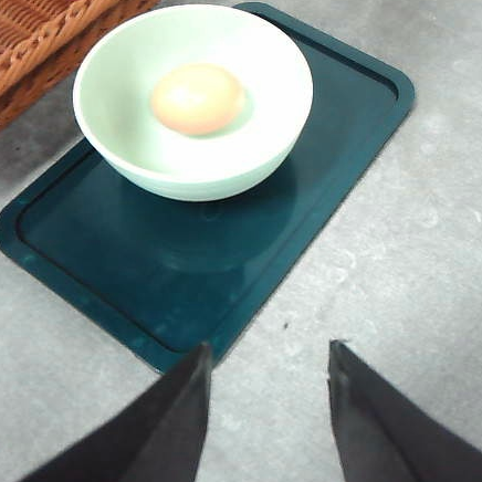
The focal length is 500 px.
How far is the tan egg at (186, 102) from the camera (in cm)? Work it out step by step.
Physical size ≈ 5.7 cm
Edge pixels: (153, 113), (239, 85)
Apparent size = √((239 - 153)² + (113 - 85)²) = 90 px
Distance from the camera = focal length · physical size / apparent size = 500 · 5.7 / 90 = 31.7 cm
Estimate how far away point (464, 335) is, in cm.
28.7
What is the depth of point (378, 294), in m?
0.297
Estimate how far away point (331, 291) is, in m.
0.297
